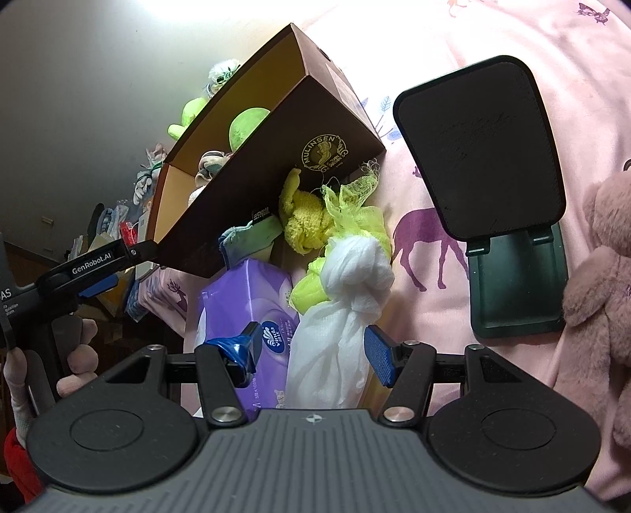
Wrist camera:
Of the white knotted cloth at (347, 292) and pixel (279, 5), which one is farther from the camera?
pixel (279, 5)

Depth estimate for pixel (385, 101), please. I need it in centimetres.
29.8 cm

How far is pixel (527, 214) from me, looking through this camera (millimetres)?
117 mm

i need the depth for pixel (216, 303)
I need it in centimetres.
26.5 cm

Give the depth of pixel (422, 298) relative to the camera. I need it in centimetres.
20.9 cm

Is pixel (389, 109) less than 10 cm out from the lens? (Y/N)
N

